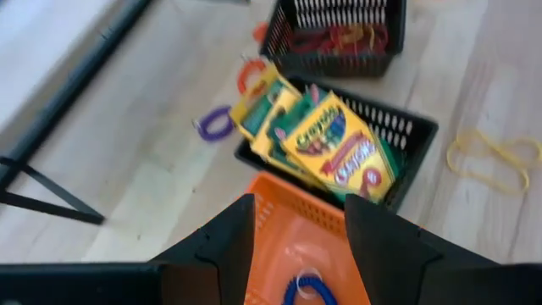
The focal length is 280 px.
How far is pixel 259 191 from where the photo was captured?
256mm

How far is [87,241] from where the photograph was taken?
1.100 feet

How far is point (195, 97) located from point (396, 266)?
366 mm

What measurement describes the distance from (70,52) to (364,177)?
298mm

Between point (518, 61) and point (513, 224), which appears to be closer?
point (513, 224)

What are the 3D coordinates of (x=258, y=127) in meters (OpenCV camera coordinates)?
(-0.014, -0.026, 0.261)

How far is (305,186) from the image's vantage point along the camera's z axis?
242 millimetres

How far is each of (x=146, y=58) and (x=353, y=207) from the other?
1.530ft

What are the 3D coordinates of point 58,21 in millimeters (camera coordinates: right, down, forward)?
(-222, -138, 280)

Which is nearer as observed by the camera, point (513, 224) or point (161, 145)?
point (513, 224)

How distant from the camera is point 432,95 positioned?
298 millimetres

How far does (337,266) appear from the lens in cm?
25.1

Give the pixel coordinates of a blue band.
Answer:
(306, 284)

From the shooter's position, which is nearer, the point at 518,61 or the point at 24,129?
the point at 24,129

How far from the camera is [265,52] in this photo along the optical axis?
1.059 feet

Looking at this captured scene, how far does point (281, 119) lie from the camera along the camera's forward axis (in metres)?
0.257

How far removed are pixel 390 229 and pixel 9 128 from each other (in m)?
0.316

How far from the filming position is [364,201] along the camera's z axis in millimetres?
97
